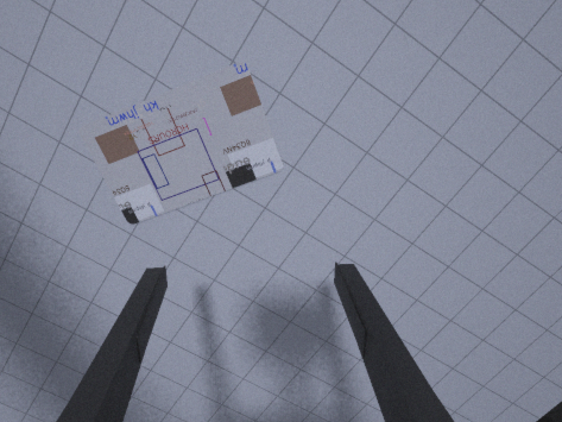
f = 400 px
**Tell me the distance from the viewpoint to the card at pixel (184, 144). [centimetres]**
The card at pixel (184, 144) sits about 19.1 cm away.

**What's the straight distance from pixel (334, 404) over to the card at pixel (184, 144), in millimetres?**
Somewhere around 187 mm.

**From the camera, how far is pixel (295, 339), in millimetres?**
238 mm, roughly.

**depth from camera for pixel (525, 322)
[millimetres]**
It's about 241 mm away.

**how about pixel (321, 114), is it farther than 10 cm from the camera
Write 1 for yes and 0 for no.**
1

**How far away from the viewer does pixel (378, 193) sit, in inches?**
Pixel (378, 193) sits about 8.1 in away.

